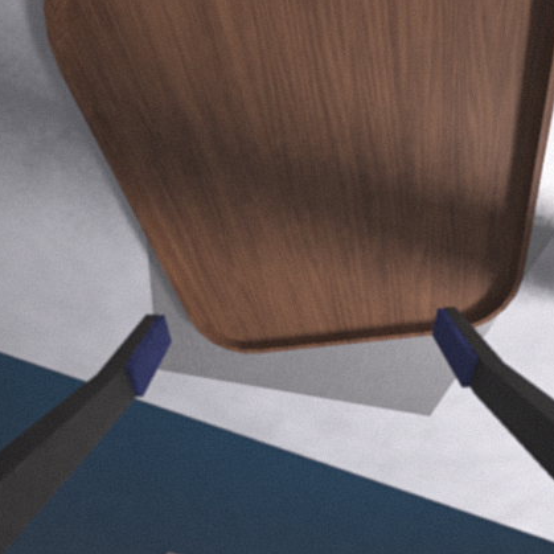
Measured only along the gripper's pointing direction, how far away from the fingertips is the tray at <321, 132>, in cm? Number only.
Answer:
14.5
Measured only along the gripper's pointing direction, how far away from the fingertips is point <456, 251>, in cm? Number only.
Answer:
14.4
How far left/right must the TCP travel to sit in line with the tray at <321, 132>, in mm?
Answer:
right by 15
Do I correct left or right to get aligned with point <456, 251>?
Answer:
right
